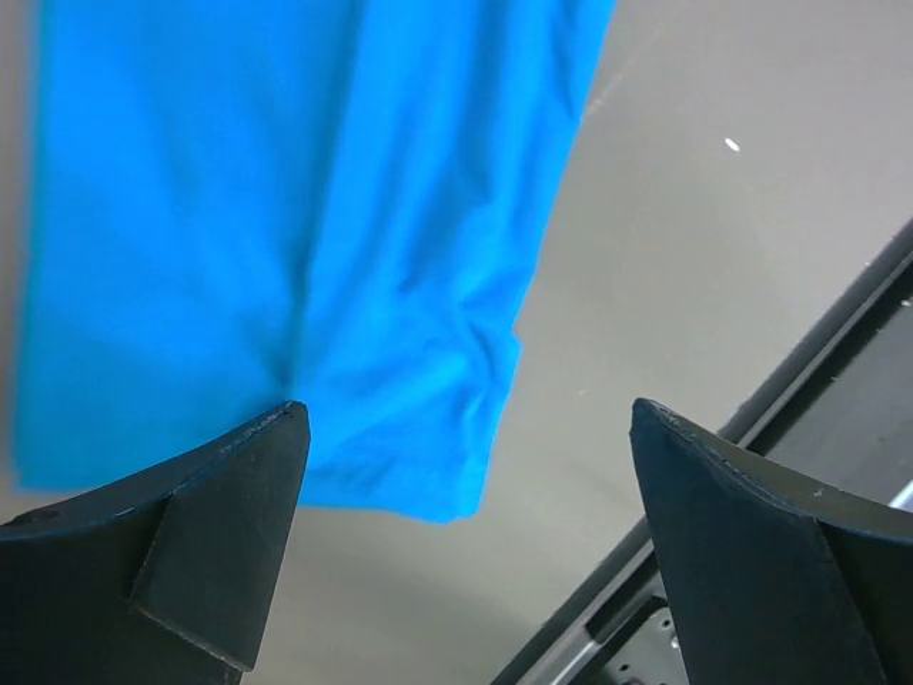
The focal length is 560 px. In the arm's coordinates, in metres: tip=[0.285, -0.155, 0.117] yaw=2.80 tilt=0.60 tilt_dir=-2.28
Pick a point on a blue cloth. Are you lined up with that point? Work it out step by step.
Blue cloth: at (293, 200)
Going straight down, the gripper lands at: (414, 321)
Offset right in the image ≈ -0.046 m
Offset up in the image ≈ 0.051 m
Image right, in the arm's axes = (cos(yaw), sin(yaw)) = (cos(2.80), sin(2.80)) = (-0.942, 0.335)
Image up, in the arm's axes = (-sin(yaw), cos(yaw)) = (-0.335, -0.942)
Move = offset right · image right + offset up · image up = -0.046 · (-0.942, 0.335) + 0.051 · (-0.335, -0.942) = (0.026, -0.063) m
Goal = tip + move = (0.285, -0.155) + (0.026, -0.063) = (0.311, -0.218) m
Length of the move = √(0.026² + (-0.063)²) = 0.068 m
Lined up (within 0.02 m)? 0.068 ≥ 0.02, so no
